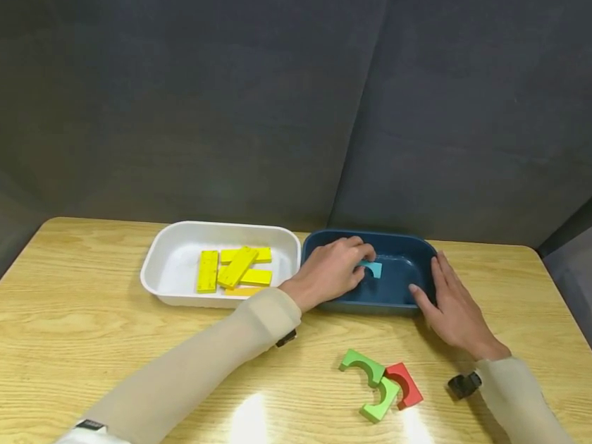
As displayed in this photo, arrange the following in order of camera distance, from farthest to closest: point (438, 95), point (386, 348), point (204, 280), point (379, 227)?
point (379, 227) > point (204, 280) > point (386, 348) > point (438, 95)

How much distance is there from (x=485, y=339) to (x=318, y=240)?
1.002 ft

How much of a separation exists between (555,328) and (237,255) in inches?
22.80

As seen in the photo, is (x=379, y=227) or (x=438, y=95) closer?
(x=438, y=95)

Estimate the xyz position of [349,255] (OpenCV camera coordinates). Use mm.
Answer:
(75, 52, 478)

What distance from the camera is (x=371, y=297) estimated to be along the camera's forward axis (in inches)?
23.51

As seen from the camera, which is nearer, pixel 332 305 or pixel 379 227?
pixel 332 305

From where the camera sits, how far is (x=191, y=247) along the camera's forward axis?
64.0 centimetres

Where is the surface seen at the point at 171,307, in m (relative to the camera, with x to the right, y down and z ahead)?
(-0.203, 0.156, 0.578)

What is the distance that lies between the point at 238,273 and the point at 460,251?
1.455ft

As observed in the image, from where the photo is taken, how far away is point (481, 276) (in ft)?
2.085

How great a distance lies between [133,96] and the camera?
47.9cm

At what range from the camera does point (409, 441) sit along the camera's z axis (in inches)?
17.44

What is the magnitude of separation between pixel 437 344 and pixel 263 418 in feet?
0.962

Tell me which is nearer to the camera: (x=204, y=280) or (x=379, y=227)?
(x=204, y=280)

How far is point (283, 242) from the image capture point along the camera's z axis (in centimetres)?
66.9

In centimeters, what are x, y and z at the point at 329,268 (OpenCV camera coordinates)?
(4.6, 7.1, 47.1)

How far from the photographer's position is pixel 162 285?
603mm

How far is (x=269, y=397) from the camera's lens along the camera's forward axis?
48.2 cm

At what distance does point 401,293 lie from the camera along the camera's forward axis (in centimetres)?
60.2

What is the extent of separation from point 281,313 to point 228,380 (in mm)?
180

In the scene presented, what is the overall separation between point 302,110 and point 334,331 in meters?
0.376

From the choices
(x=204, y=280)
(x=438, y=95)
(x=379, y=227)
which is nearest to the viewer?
(x=438, y=95)
